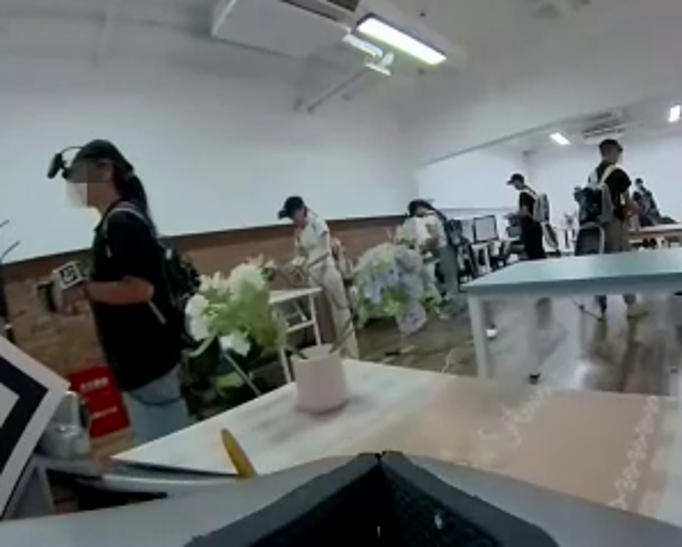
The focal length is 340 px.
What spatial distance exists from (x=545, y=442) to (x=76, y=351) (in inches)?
121.17

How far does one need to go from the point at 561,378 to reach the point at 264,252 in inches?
109.97

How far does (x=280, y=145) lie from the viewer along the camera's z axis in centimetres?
352.2

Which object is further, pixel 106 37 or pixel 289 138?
pixel 289 138

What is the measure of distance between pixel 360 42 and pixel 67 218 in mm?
2698

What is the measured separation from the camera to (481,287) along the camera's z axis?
1447 mm

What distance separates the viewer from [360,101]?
14.053ft

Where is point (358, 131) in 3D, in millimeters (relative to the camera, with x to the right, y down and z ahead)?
(199, -1816, 4236)

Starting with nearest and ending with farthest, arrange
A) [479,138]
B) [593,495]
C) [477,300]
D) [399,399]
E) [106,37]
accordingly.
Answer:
[593,495], [399,399], [477,300], [106,37], [479,138]

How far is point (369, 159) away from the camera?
4.369 metres

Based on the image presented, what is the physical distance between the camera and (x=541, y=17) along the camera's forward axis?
2998mm

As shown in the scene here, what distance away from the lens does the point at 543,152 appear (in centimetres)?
460.4

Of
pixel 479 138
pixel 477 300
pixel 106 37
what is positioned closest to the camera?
pixel 477 300

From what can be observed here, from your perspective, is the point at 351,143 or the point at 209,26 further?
the point at 351,143

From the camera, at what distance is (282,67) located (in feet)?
11.190

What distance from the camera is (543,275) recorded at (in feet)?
4.591

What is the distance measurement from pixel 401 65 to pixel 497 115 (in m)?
1.327

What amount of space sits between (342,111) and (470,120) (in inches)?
64.23

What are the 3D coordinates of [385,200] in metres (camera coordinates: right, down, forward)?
(0.592, -0.989, 4.546)

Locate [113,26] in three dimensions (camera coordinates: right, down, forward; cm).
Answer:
(-182.7, -194.0, 216.9)

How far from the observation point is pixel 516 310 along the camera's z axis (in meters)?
3.417

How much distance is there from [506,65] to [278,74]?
2675mm

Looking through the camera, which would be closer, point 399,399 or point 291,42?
point 399,399
